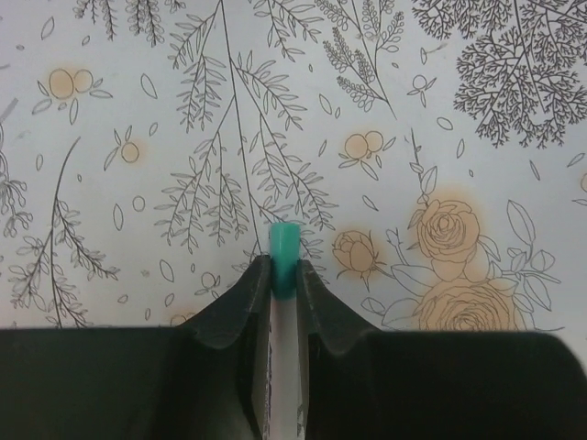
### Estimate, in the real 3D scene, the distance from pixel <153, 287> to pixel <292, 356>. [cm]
6.8 centimeters

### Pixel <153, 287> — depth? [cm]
15.9 centimeters

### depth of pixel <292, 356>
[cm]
15.8 centimeters

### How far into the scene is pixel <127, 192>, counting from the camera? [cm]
15.7 centimeters

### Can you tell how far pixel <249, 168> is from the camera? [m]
0.154 meters

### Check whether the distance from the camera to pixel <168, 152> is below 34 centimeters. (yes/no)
Yes

